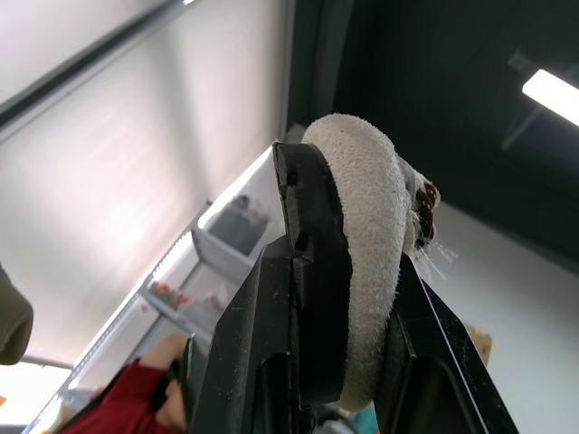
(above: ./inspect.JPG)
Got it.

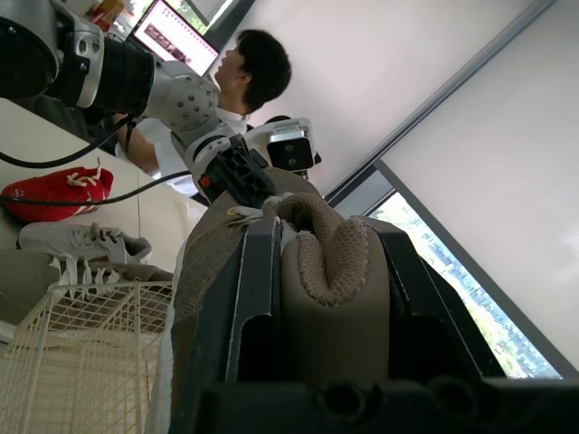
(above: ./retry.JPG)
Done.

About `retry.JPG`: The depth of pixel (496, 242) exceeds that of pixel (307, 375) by 847 mm.
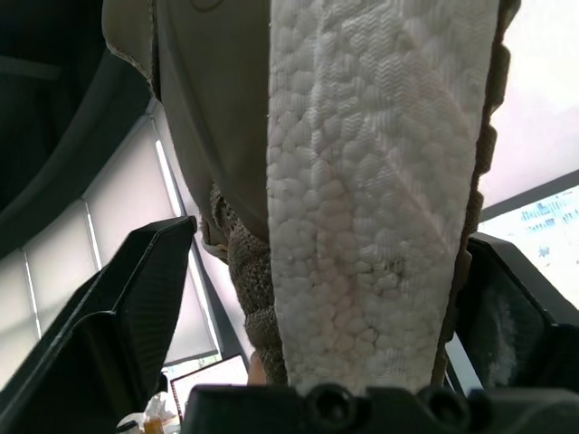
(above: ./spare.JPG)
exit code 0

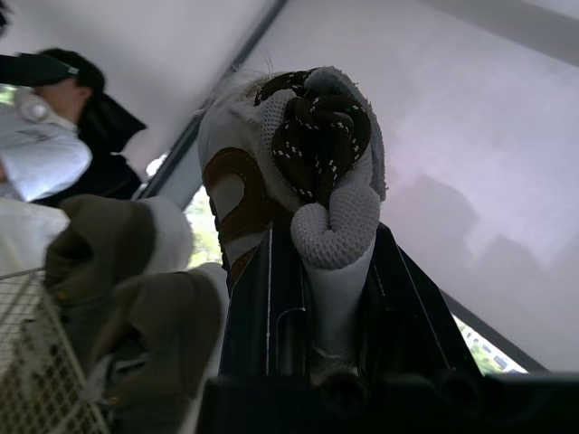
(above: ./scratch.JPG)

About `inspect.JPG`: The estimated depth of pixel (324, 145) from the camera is 89 mm.
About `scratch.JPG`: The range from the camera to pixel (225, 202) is 109 mm.
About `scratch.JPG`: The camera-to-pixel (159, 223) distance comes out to 342 mm.
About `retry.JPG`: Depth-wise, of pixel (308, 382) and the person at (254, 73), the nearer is pixel (308, 382).
